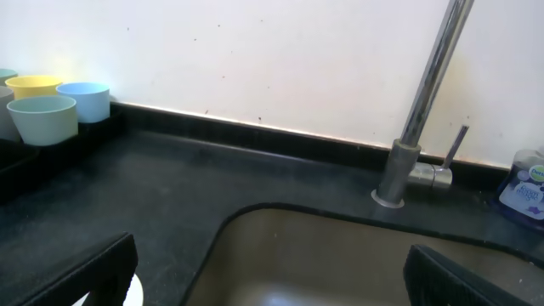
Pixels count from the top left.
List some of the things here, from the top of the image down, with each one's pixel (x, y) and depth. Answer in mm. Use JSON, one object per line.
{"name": "yellow cup", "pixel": [22, 87], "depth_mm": 441}
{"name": "blue cup", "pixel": [92, 99], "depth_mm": 449}
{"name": "light green cup", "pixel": [41, 121], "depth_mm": 364}
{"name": "black tray", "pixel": [23, 167], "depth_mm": 331}
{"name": "metal faucet", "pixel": [402, 168], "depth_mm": 376}
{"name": "purple soap bottle", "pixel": [520, 196], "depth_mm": 399}
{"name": "sink basin", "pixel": [263, 257], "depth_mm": 373}

